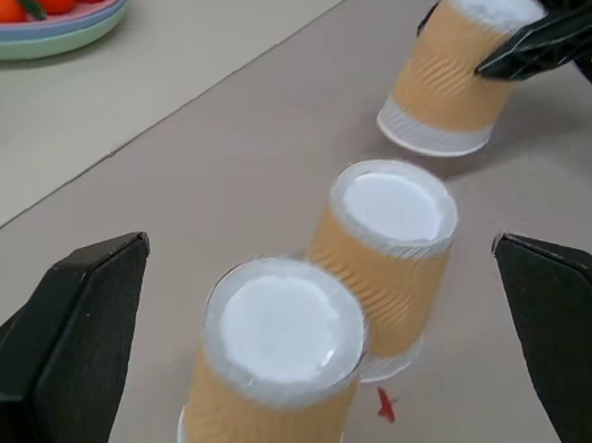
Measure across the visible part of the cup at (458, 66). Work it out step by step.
Actual size ≈ 6.2 cm
Endpoints: (415, 44), (509, 92)
Size in the image = √((509 - 415)² + (92 - 44)²) = 106 px
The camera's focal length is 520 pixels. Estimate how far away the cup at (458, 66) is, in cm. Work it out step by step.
Depth = focal length × actual size / size in the image = 520 × 6.2 / 106 = 30.4 cm
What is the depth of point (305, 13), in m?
0.527
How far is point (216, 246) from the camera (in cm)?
28.7
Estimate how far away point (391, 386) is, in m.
0.235
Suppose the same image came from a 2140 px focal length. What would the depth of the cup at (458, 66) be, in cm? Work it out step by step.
Depth = focal length × actual size / size in the image = 2140 × 6.2 / 106 = 125.2 cm
